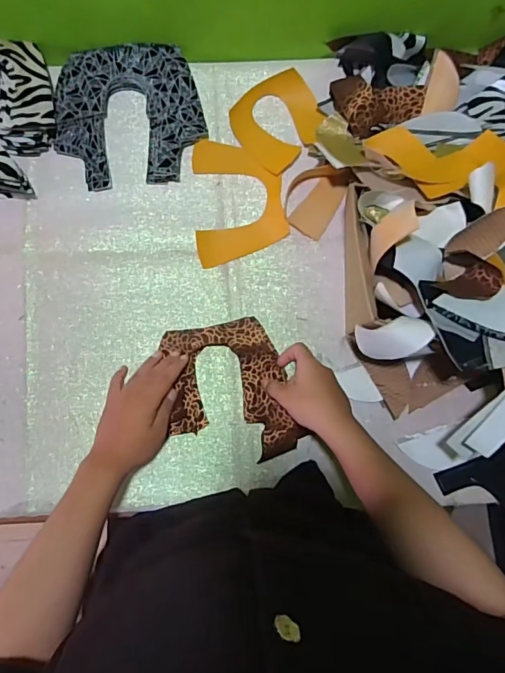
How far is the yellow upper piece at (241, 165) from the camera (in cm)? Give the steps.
Opposite edges: (212, 141), (212, 268)
Real size ≈ 16.9 cm
Size in pixels = 268 - 141 = 127 px
Focal length ≈ 460 px
Depth = focal length · real size / size in pixels = 460 · 16.9 / 127 = 61.2 cm
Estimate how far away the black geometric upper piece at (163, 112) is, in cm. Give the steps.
Opposite edges: (55, 121), (206, 121)
Real size ≈ 19.9 cm
Size in pixels = 206 - 55 = 151 px
Depth = focal length · real size / size in pixels = 460 · 19.9 / 151 = 60.6 cm
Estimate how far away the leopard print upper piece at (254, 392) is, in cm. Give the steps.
Opposite edges: (167, 431), (307, 431)
Real size ≈ 16.7 cm
Size in pixels = 307 - 167 = 140 px
Depth = focal length · real size / size in pixels = 460 · 16.7 / 140 = 54.9 cm
